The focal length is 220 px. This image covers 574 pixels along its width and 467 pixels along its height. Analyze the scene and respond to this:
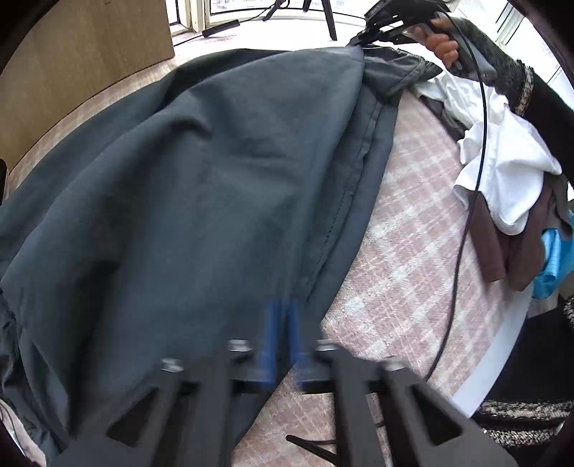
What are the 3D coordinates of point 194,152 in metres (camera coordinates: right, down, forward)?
(-0.067, -0.066, 0.145)

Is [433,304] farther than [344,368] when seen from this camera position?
Yes

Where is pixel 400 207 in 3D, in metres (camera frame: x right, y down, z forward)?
(0.110, -0.032, 0.189)

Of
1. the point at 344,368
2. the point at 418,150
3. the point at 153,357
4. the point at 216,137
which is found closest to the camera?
the point at 344,368

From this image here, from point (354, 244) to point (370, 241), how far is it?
24 mm

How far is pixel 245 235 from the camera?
136mm

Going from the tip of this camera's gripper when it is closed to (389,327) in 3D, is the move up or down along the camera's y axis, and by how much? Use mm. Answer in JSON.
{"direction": "down", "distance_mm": 35}

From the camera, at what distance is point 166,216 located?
133 mm

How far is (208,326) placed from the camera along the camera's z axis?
123 millimetres

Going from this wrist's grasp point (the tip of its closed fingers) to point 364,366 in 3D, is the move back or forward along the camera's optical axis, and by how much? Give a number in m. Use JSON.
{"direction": "back", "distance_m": 0.064}

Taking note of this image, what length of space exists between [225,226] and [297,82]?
0.146 m

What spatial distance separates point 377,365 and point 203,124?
187mm

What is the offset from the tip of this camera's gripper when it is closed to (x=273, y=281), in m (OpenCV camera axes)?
(-0.007, -0.010, 0.005)

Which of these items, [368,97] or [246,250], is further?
[368,97]

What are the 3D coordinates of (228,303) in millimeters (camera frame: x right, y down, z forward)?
(-34, 38, 127)

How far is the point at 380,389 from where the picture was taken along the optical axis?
6.0 centimetres

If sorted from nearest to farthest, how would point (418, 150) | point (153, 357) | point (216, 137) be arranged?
point (153, 357) → point (216, 137) → point (418, 150)

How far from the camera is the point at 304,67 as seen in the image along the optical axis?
168 millimetres

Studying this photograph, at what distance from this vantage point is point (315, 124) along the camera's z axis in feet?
0.523

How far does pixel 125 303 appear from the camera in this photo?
0.113 meters

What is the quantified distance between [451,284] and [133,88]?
46.5cm

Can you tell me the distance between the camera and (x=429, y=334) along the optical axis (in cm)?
15.6

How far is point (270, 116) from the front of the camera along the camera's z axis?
0.504ft

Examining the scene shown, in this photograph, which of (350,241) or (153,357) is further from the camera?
(350,241)

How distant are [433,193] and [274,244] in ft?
0.632

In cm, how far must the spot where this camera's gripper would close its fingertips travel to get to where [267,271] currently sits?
2.0

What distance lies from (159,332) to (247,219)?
0.307 feet
